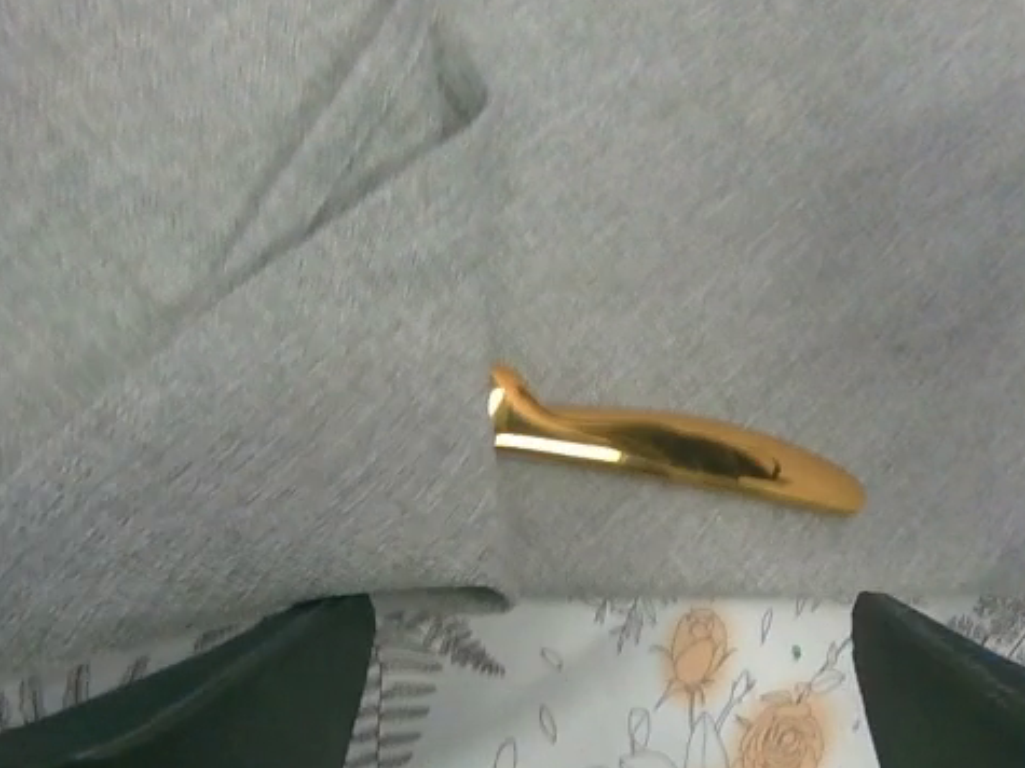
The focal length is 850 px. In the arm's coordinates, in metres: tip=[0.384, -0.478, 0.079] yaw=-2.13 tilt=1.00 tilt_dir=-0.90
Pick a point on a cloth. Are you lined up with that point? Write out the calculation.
Cloth: at (257, 221)
Where the gripper would land, going straight down: (514, 593)
Offset right in the image ~ -0.056 m
Offset up in the image ~ 0.074 m
Image right, in the arm's axes = (cos(yaw), sin(yaw)) = (cos(-2.13), sin(-2.13)) = (-0.531, -0.848)
Image up, in the arm's axes = (-sin(yaw), cos(yaw)) = (0.848, -0.531)
Move = offset right * image right + offset up * image up = -0.056 * (-0.531, -0.848) + 0.074 * (0.848, -0.531) = (0.092, 0.008) m
Goal = tip + move = (0.384, -0.478) + (0.092, 0.008) = (0.476, -0.470) m
Length of the move = sqrt(0.092**2 + 0.008**2) = 0.092 m
Lined up (within 0.02 m)? 0.092 >= 0.02, so no
